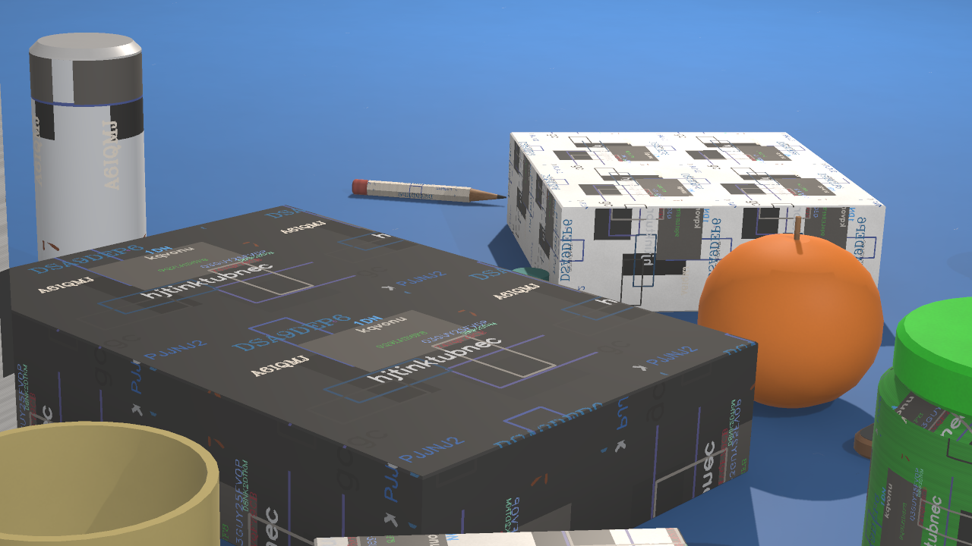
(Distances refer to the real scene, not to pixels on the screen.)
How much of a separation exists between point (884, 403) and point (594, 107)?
0.896m

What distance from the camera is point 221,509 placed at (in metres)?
0.641

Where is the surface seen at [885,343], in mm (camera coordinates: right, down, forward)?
(197, 35, 877)

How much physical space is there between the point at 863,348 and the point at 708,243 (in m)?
0.160

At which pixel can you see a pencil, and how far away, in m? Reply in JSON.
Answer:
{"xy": [421, 191], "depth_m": 1.109}

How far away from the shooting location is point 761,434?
0.758 meters

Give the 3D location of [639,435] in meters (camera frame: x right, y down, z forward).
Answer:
(0.056, 0.060, 0.653)

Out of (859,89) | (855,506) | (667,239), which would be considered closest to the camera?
(855,506)

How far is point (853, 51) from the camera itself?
168.9cm

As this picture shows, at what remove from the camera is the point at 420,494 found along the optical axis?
56.7 cm

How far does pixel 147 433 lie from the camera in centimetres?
50.1

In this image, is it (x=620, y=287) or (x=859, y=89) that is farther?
(x=859, y=89)

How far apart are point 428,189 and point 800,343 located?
0.406 meters

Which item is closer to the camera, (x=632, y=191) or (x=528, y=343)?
(x=528, y=343)

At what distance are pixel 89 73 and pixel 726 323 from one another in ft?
1.048

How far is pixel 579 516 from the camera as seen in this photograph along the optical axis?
635 millimetres

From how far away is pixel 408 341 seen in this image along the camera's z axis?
689mm

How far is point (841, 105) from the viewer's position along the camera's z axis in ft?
4.726
